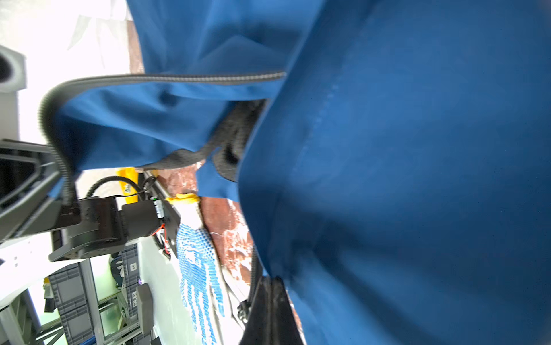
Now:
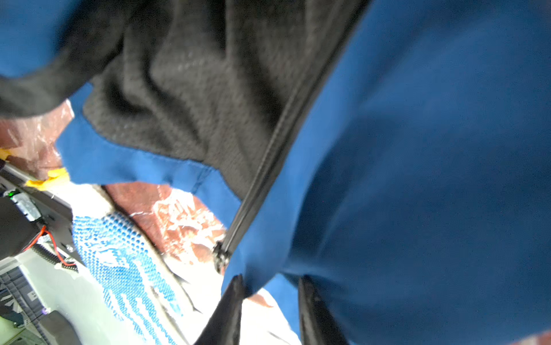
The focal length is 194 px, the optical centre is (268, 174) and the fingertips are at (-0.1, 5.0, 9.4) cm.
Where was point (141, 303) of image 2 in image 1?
[201, 297]
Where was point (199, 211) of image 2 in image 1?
[249, 244]
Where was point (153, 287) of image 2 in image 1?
[211, 287]
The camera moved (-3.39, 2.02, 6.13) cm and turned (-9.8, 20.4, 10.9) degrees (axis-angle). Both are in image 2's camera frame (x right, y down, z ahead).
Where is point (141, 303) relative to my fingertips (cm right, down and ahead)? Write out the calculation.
In image 1: (201, 297)
Lens distortion: small, but non-square pixels can throw off triangulation
Estimated depth ≈ 19.8 cm
Right of the camera ≈ -13.0 cm
Down from the camera ≈ 12.4 cm
From the fingertips = (right, down, depth) - fingertips = (-13.0, 12.4, 19.8) - (-0.1, 5.0, 9.4) = (-12.9, 7.4, 10.4) cm
Between the fingers? no
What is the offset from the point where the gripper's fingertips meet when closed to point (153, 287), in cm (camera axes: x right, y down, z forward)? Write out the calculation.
In image 1: (211, 287)
Lens distortion: small, but non-square pixels can throw off triangulation
Estimated depth ≈ 17.9 cm
Right of the camera ≈ -10.7 cm
Down from the camera ≈ 9.7 cm
From the fingertips = (right, down, depth) - fingertips = (-10.7, 9.7, 17.9) - (-0.1, 5.0, 9.4) = (-10.6, 4.7, 8.5) cm
Between the fingers? no
